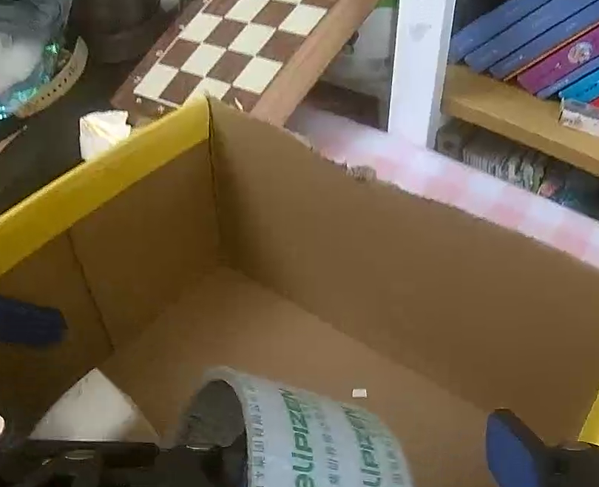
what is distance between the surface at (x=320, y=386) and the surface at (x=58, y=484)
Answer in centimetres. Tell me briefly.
About 21.4 centimeters, straight-line.
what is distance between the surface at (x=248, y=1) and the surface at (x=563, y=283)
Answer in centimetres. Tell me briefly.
About 37.2 centimeters, straight-line.
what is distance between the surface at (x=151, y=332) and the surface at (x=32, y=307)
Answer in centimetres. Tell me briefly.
About 11.7 centimeters, straight-line.
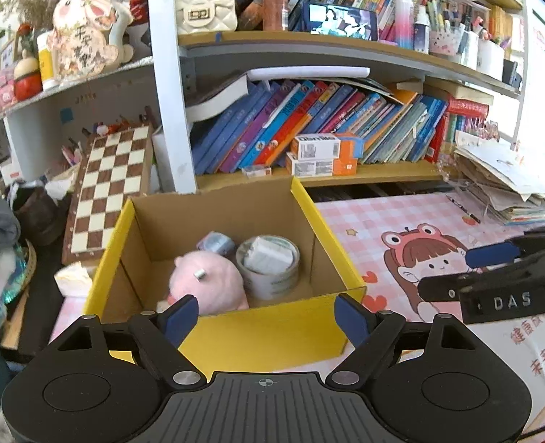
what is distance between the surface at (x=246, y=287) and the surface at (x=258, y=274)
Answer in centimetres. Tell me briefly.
About 3.4 centimeters, straight-line.
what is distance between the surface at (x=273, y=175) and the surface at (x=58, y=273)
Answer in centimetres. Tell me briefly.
About 44.2 centimeters, straight-line.
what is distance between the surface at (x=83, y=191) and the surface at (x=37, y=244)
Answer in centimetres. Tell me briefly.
About 13.1 centimeters, straight-line.
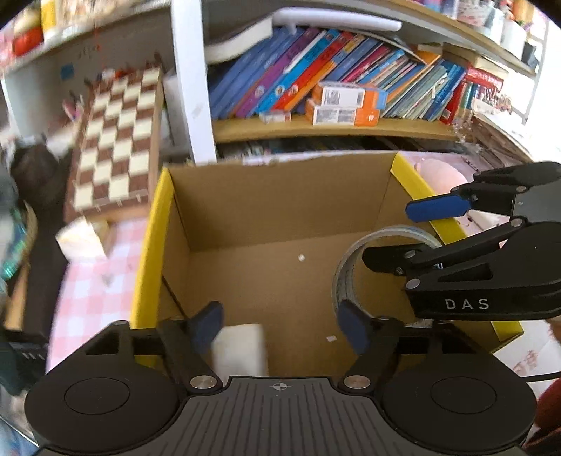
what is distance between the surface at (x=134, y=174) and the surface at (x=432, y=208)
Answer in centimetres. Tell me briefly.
About 34.4 centimeters, straight-line.
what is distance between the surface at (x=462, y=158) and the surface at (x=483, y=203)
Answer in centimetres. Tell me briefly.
About 53.0 centimeters, straight-line.
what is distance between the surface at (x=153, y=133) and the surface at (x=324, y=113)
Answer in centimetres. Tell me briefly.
About 30.2 centimeters, straight-line.
